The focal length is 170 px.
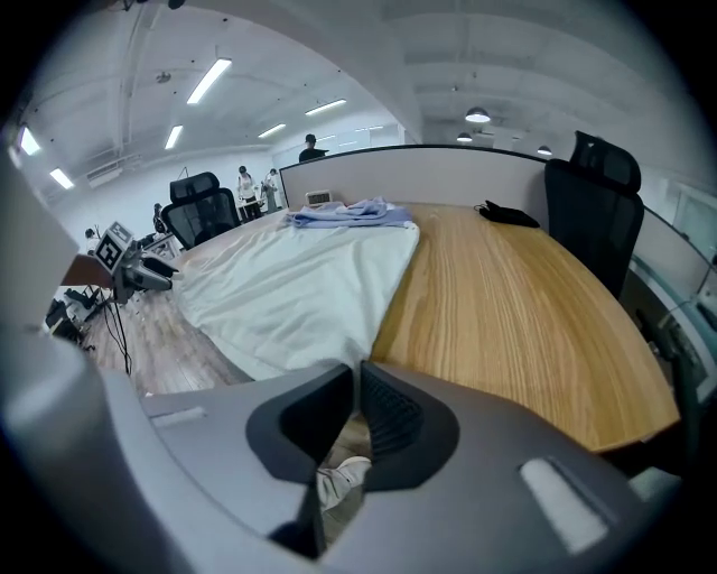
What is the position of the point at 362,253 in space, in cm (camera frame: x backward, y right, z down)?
(-27.4, 0.6, -4.4)

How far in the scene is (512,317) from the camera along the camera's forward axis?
0.441 ft

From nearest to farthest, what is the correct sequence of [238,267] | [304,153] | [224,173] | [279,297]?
[279,297]
[238,267]
[304,153]
[224,173]

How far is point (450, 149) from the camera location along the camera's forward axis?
528 millimetres

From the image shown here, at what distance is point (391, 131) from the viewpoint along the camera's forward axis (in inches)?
148.17

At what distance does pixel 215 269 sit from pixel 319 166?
0.765 m

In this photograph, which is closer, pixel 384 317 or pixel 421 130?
pixel 384 317

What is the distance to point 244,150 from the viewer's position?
13.469 feet

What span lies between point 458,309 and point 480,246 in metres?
0.204

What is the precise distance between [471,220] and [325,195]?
26.64 inches

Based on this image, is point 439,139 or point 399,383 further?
point 439,139

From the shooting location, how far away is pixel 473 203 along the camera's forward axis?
0.605 m

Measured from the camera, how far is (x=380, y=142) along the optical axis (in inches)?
159.01

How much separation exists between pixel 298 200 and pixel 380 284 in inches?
39.16

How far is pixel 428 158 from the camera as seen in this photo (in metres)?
0.585

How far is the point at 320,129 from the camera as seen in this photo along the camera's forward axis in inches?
162.61

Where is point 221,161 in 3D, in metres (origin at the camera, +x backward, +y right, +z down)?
(-3.557, -4.043, -3.502)

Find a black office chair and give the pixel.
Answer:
[594,190]
